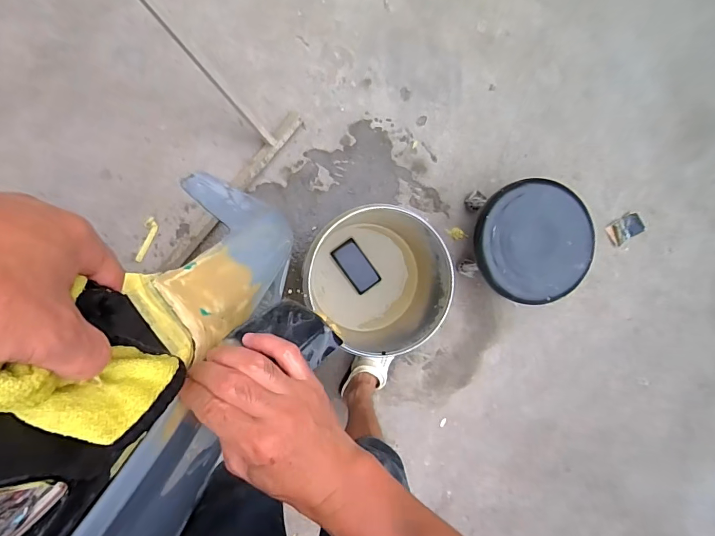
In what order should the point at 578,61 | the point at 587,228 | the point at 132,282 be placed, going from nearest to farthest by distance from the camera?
the point at 132,282
the point at 587,228
the point at 578,61

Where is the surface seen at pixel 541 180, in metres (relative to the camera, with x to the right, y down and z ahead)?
(0.451, -0.214, 1.001)

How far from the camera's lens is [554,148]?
1.251m

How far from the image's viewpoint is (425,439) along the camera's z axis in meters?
1.198

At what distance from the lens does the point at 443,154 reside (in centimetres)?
118.5

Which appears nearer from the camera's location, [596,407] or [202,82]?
[202,82]

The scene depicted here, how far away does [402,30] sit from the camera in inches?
45.85

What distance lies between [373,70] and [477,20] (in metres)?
0.351

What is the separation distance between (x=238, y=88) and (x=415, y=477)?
1185 millimetres

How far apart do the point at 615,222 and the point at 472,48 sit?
0.676m

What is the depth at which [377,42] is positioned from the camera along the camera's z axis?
3.762 feet

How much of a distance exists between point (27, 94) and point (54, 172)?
201mm

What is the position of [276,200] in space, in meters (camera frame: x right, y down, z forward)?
(-0.221, -0.184, 1.111)

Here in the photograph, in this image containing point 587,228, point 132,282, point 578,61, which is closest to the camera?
point 132,282

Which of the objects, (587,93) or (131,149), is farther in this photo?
(587,93)

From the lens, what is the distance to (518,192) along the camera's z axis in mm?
1001

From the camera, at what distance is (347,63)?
3.720ft

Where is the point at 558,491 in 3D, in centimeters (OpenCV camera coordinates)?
(62.4, 69.4, 126.9)

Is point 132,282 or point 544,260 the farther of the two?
point 544,260

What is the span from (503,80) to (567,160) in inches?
12.24

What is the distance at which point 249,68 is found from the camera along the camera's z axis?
109.5 cm

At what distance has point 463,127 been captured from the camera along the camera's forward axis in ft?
3.899

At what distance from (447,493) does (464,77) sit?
120.9 cm
